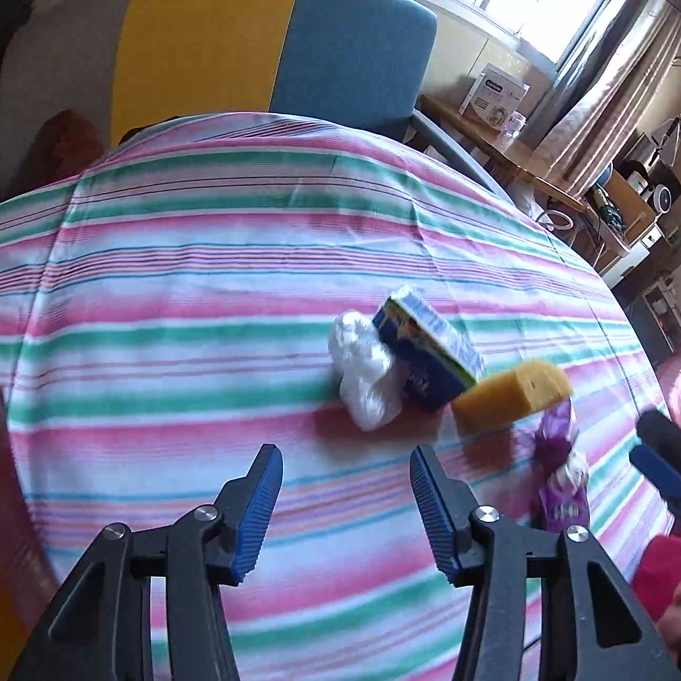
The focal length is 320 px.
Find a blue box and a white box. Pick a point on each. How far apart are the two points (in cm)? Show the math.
Blue box: pixel (445, 365), depth ~ 18.1 cm
White box: pixel (494, 107), depth ~ 71.4 cm
Difference in the image plane ~ 94.2 cm
Depth difference = 71.4 - 18.1 = 53.3 cm
Distance = sqrt(difference in the image plane**2 + depth difference**2) = sqrt(94.2**2 + 53.3**2) = 108.2 cm
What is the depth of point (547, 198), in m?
0.827
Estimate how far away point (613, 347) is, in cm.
38.3
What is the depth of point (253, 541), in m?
0.070
